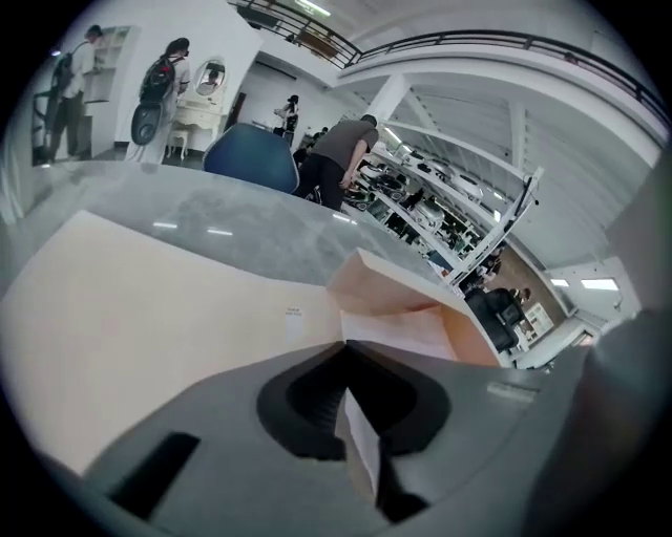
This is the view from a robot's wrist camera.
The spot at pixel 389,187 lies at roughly 180.9 centimeters from the camera.
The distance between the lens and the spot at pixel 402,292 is 14.8 centimeters.
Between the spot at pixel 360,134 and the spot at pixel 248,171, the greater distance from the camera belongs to the spot at pixel 360,134.
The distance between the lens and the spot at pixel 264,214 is 21.5 centimeters.
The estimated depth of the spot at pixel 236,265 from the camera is 12.9 centimeters.
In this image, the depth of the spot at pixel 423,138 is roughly 141.7 centimeters.
